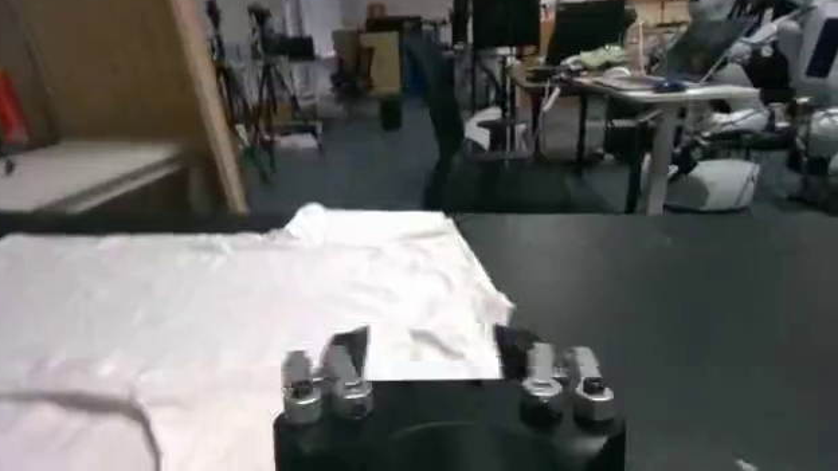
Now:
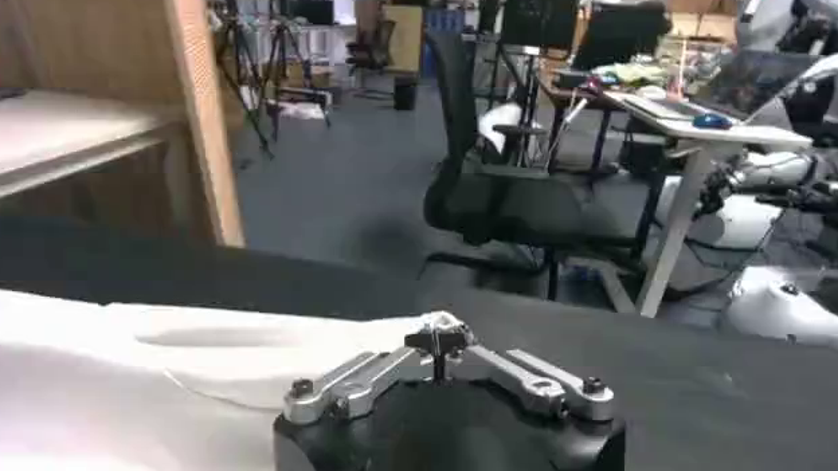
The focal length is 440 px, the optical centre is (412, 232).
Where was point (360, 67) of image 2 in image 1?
[345, 95]
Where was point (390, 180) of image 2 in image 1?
[387, 193]
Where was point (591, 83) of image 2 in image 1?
[562, 74]
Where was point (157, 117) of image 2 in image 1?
[179, 146]
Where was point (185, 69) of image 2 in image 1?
[203, 96]
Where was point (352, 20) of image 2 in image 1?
[332, 52]
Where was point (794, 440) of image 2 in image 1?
[703, 260]
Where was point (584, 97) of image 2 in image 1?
[557, 86]
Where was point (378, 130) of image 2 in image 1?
[370, 150]
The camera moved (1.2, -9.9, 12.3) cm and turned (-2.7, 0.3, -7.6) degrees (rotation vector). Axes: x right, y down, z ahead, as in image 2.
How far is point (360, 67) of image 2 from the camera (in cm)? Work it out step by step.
In image 1: (345, 95)
Lens distortion: small
Without the rotation = (345, 95) rotated by (2.7, -0.3, 7.6) degrees = (362, 64)
Parallax in y = 64 − 67 = -3 px, too small to triangulate
Depth ≈ 693.4 cm
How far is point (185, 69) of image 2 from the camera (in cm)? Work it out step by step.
In image 1: (203, 96)
Lens distortion: small
Without the rotation = (203, 96) rotated by (2.7, -0.3, 7.6) degrees = (218, 45)
Parallax in x = 218 − 185 = 33 px
Pixels from centre = 218 − 412 = -194 px
Depth = (focal length × move right − pixels from centre × move ahead) ÷ parallax = (440 × 1.2 − (-194) × 12.3) ÷ 33 = (528 − (-2386.2)) ÷ 33 = 2914.2 ÷ 33 = 88.3 cm
